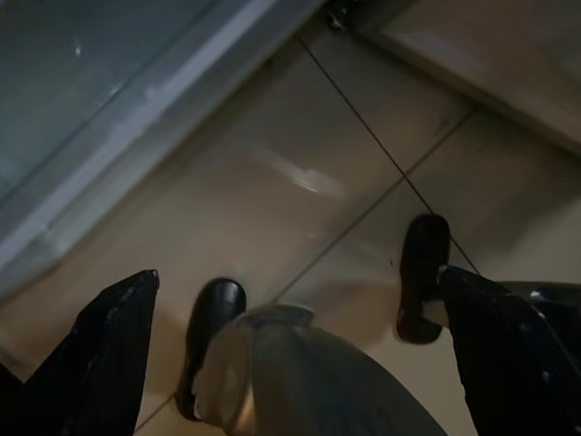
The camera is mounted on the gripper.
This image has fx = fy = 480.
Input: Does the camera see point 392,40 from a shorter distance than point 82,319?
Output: No
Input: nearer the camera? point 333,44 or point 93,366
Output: Point 93,366
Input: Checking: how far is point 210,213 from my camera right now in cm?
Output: 60.8 cm
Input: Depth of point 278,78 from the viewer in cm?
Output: 62.2 cm
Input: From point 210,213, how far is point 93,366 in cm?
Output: 54.0 cm
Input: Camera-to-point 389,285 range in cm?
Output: 65.4 cm
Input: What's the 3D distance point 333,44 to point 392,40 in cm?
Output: 7.5 cm
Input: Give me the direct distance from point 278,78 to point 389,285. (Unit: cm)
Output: 31.0 cm
